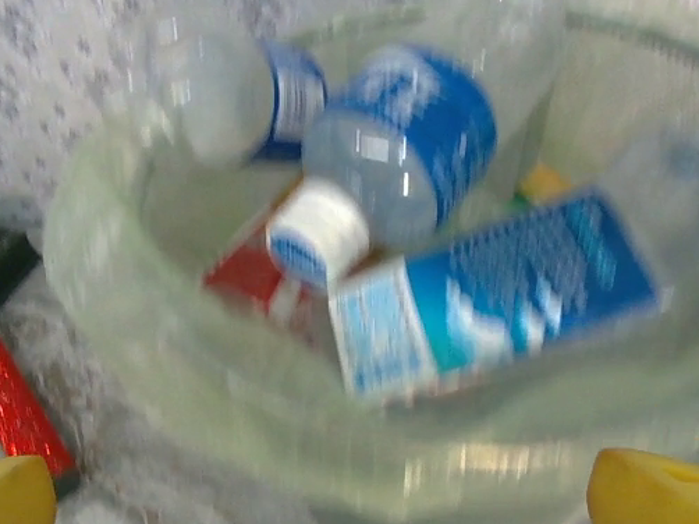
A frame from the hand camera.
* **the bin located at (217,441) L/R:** Left
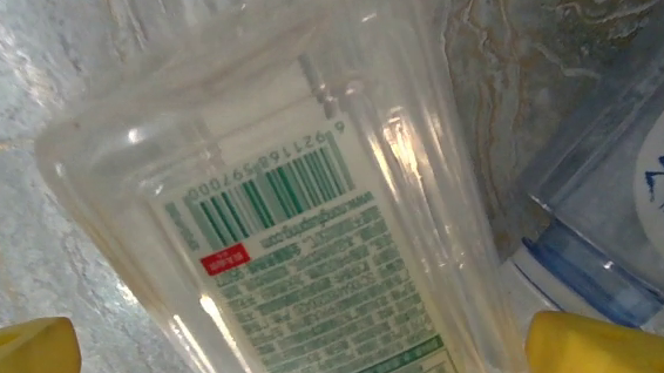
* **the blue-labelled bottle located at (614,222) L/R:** Right
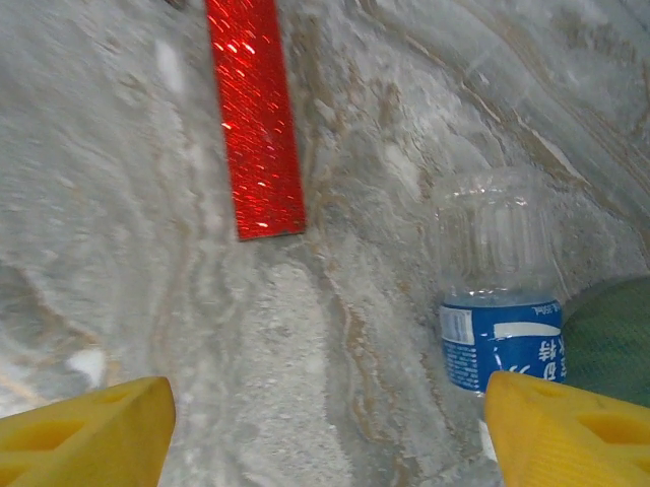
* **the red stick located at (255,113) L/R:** Left
